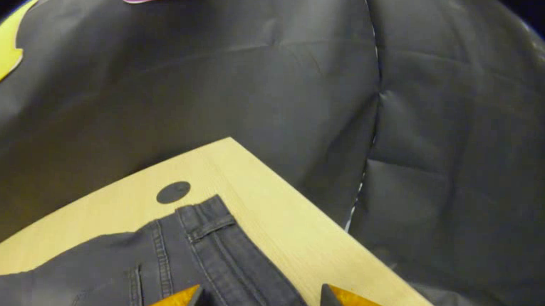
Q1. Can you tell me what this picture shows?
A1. A dark denim garment lies on a pale wooden surface, with creased black sheeting behind it and orange-tipped gripper fingers at the bottom edge.

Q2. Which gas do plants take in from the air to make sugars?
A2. Carbon dioxide

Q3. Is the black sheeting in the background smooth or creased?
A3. It is creased, with visible fold lines.

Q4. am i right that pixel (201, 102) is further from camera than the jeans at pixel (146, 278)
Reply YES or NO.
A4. YES

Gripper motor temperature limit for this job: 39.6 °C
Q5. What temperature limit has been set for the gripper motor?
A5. 39.6 °C

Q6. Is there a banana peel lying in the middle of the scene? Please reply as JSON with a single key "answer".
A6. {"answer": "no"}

